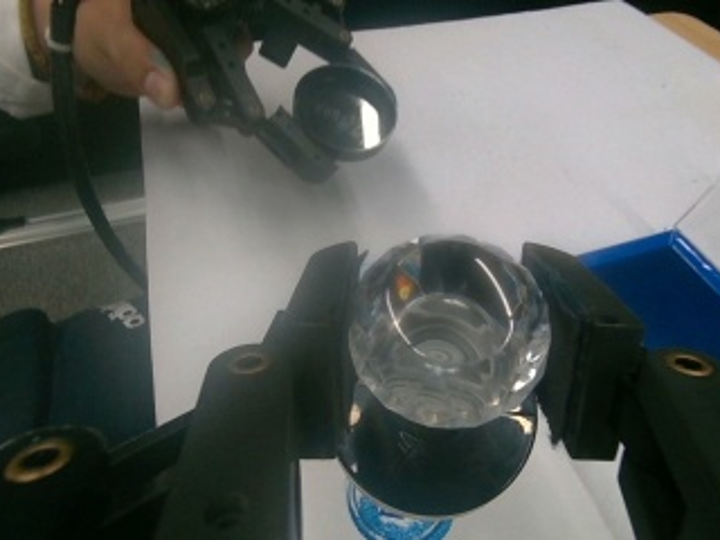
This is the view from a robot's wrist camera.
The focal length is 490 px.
Q1. What's the distance to the spot at (280, 475) from the camera position?
(A) 53 millimeters
(B) 25 millimeters
A1. (A) 53 millimeters

Q2. What's the distance to the spot at (646, 23) from the camera position?
(A) 293 millimeters
(B) 471 millimeters
A2. (B) 471 millimeters

Q3. What's the distance to the spot at (493, 212) from the camera position?
(A) 171 millimeters
(B) 294 millimeters
A3. (B) 294 millimeters

Q4. What's the distance to the spot at (646, 201) from the camera position?
(A) 856 millimeters
(B) 300 millimeters
(C) 507 millimeters
(D) 177 millimeters
A4. (B) 300 millimeters

Q5. What's the distance to the spot at (25, 59) from the camera position?
(A) 469 millimeters
(B) 290 millimeters
A5. (B) 290 millimeters

